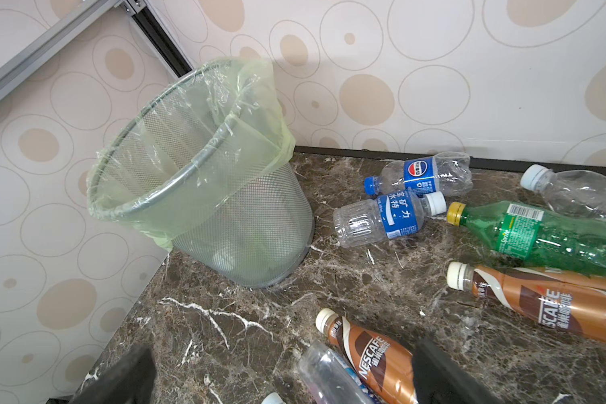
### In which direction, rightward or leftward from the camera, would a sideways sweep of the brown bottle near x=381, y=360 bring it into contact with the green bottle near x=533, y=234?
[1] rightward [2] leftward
[1] rightward

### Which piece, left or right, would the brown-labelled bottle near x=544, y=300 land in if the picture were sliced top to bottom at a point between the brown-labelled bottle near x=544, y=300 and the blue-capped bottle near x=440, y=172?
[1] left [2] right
[2] right

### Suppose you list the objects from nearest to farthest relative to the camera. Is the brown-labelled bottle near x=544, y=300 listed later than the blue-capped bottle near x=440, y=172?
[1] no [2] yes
[1] no

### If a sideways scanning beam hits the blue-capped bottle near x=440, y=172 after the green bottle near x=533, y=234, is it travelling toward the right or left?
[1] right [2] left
[2] left

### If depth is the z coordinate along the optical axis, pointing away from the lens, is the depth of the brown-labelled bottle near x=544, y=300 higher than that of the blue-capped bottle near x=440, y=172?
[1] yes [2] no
[2] no

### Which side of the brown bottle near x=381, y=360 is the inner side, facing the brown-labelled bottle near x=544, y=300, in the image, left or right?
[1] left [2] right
[2] right

